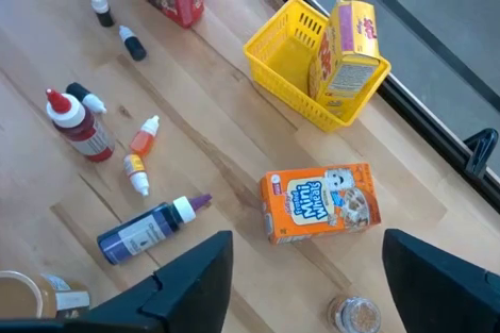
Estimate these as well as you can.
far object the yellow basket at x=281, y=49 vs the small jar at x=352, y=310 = the yellow basket
